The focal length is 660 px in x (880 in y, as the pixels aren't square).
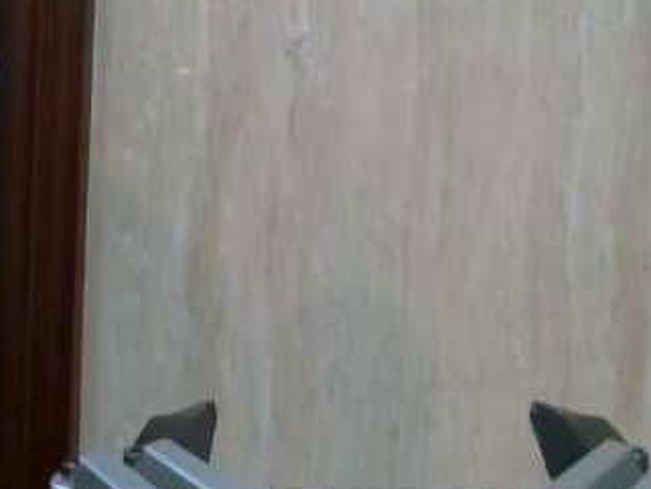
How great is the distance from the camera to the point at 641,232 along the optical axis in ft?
1.726

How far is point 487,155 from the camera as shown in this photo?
0.518 m

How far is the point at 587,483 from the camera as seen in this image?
0.470 feet

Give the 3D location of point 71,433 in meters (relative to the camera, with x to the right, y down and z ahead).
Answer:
(-0.190, 0.106, 0.503)

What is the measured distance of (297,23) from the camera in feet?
1.668

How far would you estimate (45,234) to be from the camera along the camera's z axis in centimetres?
49.3

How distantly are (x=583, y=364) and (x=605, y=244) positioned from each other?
0.075 m

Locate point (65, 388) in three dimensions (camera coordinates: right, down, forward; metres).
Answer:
(-0.194, 0.080, 0.498)

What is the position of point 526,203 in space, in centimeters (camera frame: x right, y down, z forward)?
(16.2, -2.5, 52.2)

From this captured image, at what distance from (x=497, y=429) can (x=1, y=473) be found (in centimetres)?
38.5

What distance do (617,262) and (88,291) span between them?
42.2 centimetres

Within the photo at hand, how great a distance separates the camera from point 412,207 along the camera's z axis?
1.704 ft

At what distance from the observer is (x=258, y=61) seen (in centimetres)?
50.9

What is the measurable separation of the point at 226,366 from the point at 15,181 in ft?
0.623

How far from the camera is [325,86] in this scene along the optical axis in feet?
1.679

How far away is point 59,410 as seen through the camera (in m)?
0.499

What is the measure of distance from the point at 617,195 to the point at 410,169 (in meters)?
0.170

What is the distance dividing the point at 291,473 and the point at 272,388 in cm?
5.3
